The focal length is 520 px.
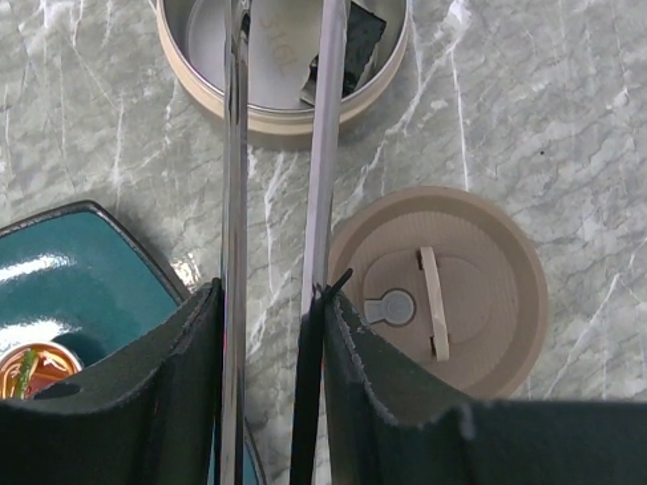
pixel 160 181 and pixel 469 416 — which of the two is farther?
pixel 160 181

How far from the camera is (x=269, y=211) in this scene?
0.270 metres

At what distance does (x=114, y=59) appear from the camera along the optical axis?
0.267m

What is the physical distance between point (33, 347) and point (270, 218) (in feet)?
0.410

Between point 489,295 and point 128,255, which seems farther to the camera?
point 489,295

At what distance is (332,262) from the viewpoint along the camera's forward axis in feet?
0.832

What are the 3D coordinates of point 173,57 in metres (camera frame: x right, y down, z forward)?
(-0.064, -0.079, 0.218)

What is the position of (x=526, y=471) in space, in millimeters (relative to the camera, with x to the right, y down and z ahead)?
(12, 14, 32)

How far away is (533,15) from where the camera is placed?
298 millimetres

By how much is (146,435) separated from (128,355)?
0.087ft

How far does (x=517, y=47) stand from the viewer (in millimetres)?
295

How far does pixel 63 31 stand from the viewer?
0.870ft

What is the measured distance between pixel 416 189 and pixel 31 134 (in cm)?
19.9

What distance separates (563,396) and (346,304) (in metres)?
0.208

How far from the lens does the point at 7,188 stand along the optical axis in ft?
0.836

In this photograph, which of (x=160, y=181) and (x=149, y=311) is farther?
(x=160, y=181)

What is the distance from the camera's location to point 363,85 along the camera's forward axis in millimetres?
236
